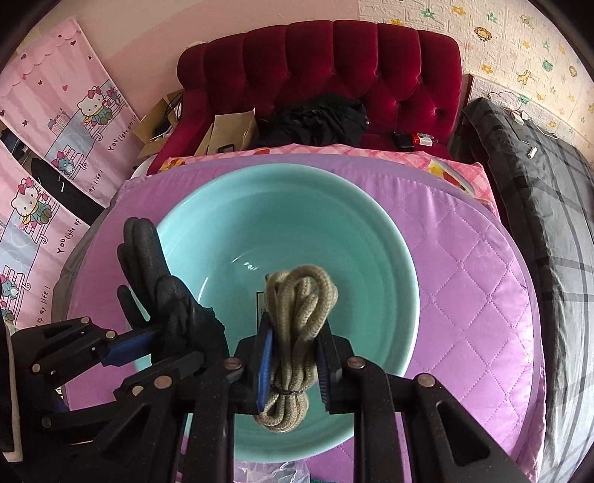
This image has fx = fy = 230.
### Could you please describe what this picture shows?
A black gripper holds a bundled, beige rope-like cord over a large turquoise basin on a purple quilted surface, with a red tufted sofa behind it.

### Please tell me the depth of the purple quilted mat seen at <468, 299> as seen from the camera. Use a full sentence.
The distance from the camera to the purple quilted mat seen at <468, 299> is 213mm.

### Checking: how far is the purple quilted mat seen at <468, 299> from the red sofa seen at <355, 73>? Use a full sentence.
The purple quilted mat seen at <468, 299> and the red sofa seen at <355, 73> sit about 887mm from each other.

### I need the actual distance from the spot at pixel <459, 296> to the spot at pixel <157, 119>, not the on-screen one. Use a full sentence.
The 3D distance between the spot at pixel <459, 296> and the spot at pixel <157, 119> comes to 1463mm.

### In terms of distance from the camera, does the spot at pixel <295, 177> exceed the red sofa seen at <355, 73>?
nope

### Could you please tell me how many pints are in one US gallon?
Eight pints

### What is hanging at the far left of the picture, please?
Pink Hello Kitty fabric

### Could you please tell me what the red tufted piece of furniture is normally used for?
Sitting on

